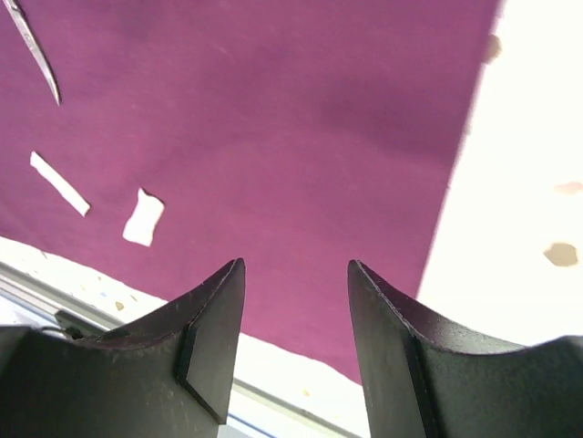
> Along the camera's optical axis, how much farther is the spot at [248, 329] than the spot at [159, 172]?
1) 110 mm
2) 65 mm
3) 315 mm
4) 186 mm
2) 65 mm
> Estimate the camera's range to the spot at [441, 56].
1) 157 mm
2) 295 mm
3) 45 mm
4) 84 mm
1) 157 mm
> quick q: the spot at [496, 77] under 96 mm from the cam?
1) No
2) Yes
1) No
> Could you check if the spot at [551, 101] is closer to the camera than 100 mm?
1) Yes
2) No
2) No
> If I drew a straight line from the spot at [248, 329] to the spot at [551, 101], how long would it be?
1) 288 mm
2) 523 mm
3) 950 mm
1) 288 mm
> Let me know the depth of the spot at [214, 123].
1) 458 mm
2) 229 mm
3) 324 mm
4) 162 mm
2) 229 mm
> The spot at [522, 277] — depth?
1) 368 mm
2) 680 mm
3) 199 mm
3) 199 mm
